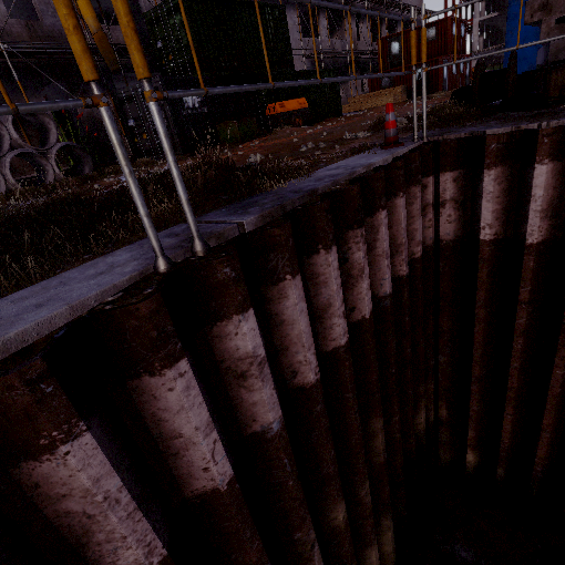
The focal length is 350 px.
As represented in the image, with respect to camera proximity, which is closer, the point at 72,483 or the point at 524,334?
the point at 72,483

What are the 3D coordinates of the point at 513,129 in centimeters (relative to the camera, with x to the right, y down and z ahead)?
(272, -178, 419)

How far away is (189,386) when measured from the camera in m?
1.77

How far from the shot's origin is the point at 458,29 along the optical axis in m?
30.2

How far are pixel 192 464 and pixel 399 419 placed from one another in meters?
3.41

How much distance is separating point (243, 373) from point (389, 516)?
4084 millimetres

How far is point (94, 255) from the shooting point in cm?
261

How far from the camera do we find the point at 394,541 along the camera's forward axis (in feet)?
18.0

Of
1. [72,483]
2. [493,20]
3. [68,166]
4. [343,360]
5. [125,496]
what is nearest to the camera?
[72,483]

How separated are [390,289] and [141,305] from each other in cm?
283

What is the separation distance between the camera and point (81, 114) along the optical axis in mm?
15493

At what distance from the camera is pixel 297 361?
2.60 meters

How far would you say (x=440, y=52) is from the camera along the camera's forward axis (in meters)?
29.6

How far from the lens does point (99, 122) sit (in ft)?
54.7

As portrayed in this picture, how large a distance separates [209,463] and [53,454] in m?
0.83

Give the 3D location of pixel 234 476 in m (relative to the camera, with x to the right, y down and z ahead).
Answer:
(-0.29, 1.19, 2.08)

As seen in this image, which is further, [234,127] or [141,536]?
[234,127]

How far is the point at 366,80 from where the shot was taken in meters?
35.2

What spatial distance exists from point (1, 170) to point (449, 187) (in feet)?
38.0

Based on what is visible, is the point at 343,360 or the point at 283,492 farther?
the point at 343,360

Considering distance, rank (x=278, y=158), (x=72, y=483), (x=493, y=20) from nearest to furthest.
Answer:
(x=72, y=483)
(x=278, y=158)
(x=493, y=20)

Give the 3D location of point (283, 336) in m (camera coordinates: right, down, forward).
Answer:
(0.01, 0.39, 2.50)

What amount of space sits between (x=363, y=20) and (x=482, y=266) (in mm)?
37656
